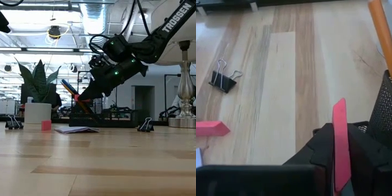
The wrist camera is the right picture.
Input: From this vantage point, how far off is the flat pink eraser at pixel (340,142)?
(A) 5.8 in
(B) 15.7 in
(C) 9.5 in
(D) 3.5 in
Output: (D) 3.5 in
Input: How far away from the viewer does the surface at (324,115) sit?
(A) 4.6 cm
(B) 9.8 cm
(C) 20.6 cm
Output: (C) 20.6 cm
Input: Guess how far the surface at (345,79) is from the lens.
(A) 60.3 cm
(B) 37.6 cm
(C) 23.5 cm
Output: (C) 23.5 cm
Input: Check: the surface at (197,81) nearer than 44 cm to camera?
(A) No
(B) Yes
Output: (B) Yes
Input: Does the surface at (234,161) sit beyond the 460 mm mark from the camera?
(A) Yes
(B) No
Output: (B) No
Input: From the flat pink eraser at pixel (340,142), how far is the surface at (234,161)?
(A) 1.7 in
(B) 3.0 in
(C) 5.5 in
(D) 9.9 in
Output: (C) 5.5 in
